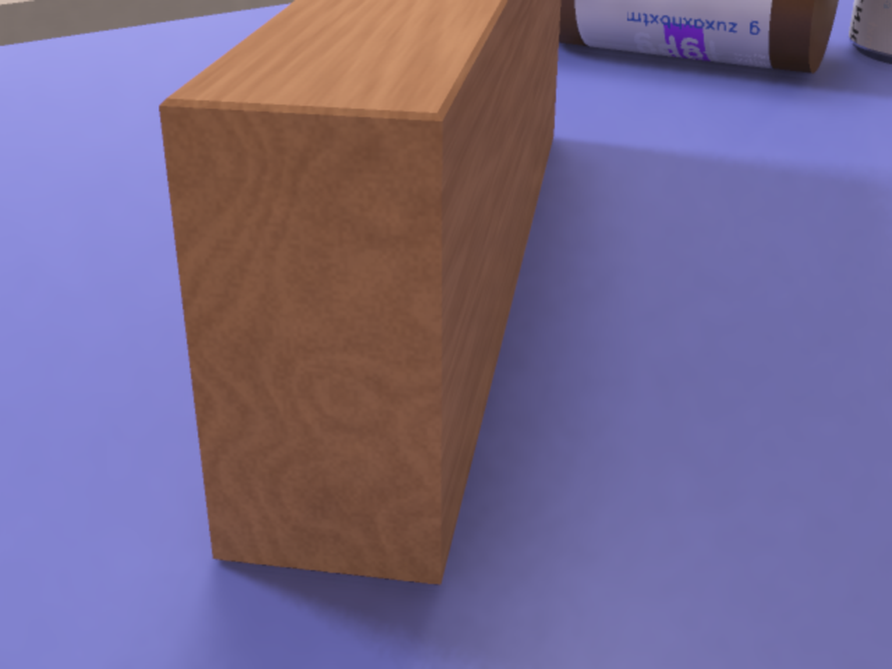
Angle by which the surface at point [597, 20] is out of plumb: 29°
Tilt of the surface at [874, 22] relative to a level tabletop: 90°
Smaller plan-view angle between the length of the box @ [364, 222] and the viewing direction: 9°
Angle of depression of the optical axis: 28°
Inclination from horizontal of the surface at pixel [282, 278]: 90°
